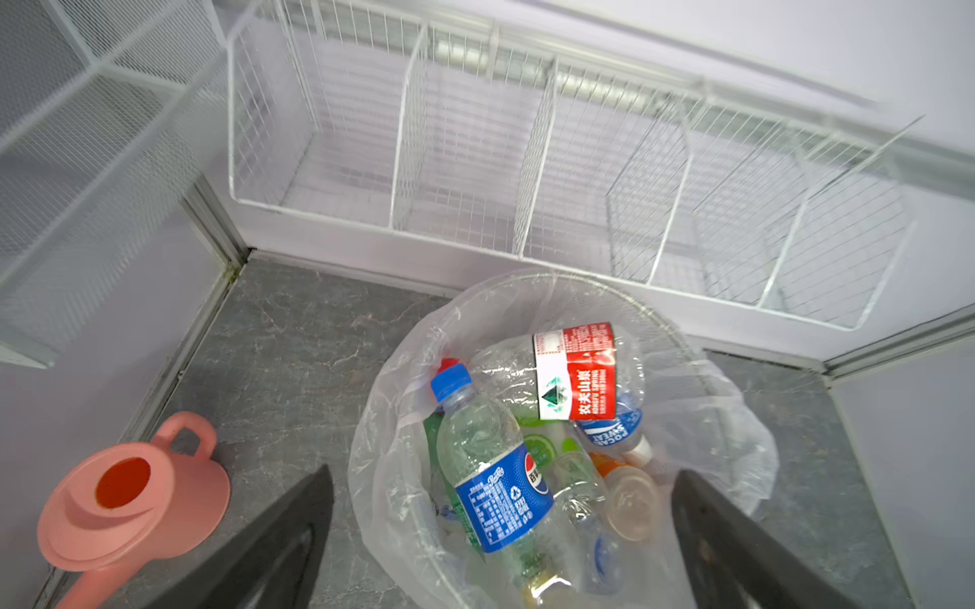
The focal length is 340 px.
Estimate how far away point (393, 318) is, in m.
0.574
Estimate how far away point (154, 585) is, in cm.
37.1
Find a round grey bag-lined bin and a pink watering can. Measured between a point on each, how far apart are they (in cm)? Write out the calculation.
Round grey bag-lined bin: pixel (706, 434), depth ≈ 28.3 cm
Pink watering can: pixel (137, 506), depth ≈ 31.0 cm
Difference in the image plane ≈ 50.3 cm
Depth difference = 31.0 - 28.3 = 2.7 cm
Straight-line distance = sqrt(difference in the image plane^2 + depth difference^2) = sqrt(50.3^2 + 2.7^2) = 50.4 cm
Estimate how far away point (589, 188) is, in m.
0.428
